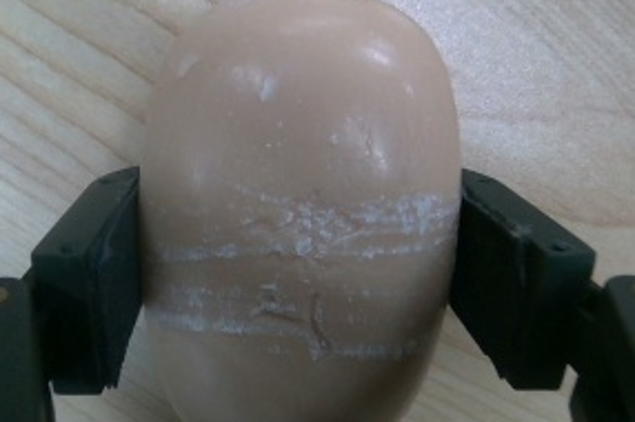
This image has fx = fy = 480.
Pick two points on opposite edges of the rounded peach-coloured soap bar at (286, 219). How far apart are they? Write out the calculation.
True span ≈ 5.1 cm
Endpoints: (143, 219), (456, 219)
Apparent span = 456 - 143 = 313 px
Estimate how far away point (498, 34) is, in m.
0.10
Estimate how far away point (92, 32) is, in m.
0.10
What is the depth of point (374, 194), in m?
0.07
